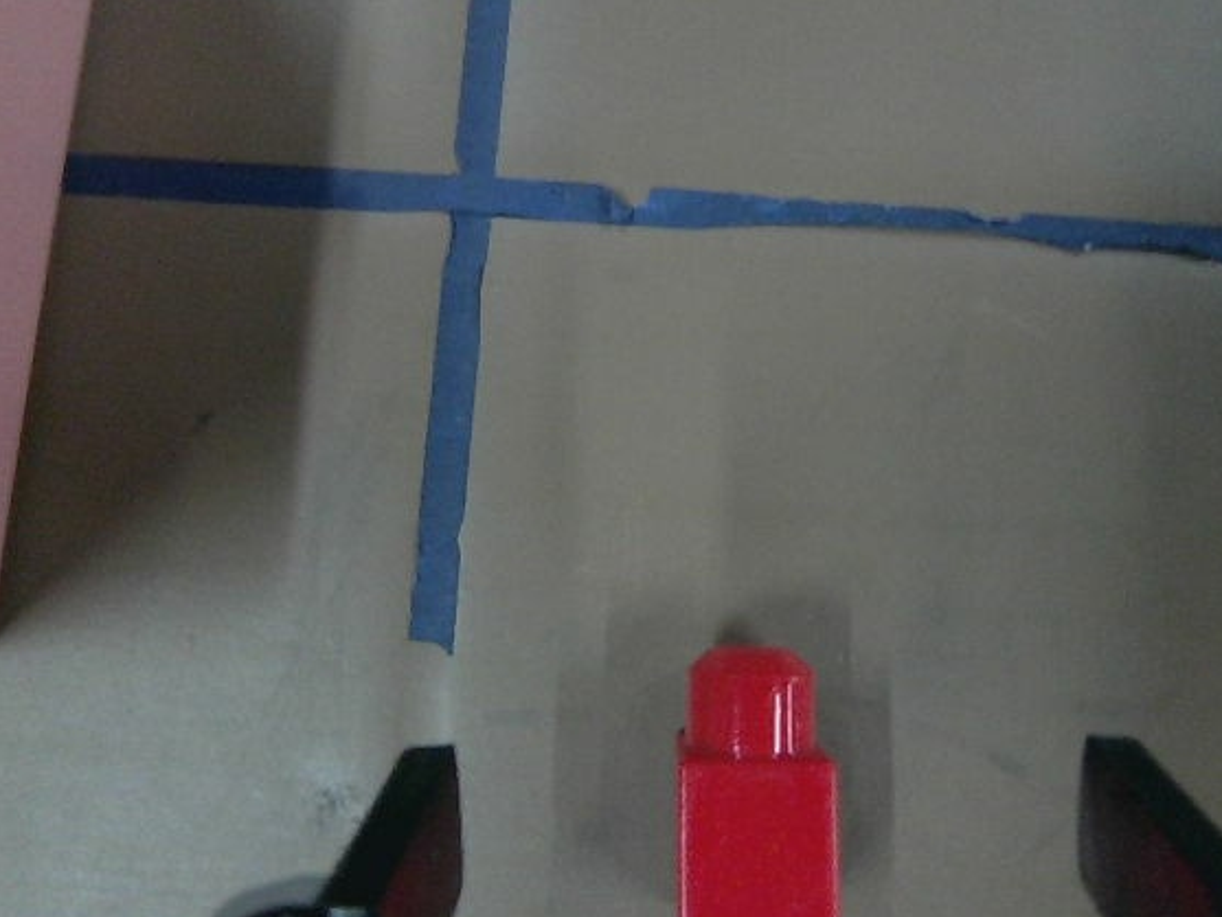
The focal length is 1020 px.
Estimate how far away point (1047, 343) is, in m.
0.243
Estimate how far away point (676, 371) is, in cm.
23.9
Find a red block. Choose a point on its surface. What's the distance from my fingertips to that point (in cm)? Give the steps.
Where the fingertips would meet: pixel (764, 764), depth: about 16.0 cm
Red block: pixel (760, 847), depth: about 19.6 cm
Ahead = object depth - fingertip depth = 19.6 - 16.0 = 3.6 cm
Right of the fingertips: about 0.2 cm
Down from the fingertips: about 2.9 cm
Distance = sqrt(ahead^2 + right^2 + down^2) = sqrt(3.6^2 + 0.2^2 + 2.9^2) = 4.6 cm
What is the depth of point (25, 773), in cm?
22.2
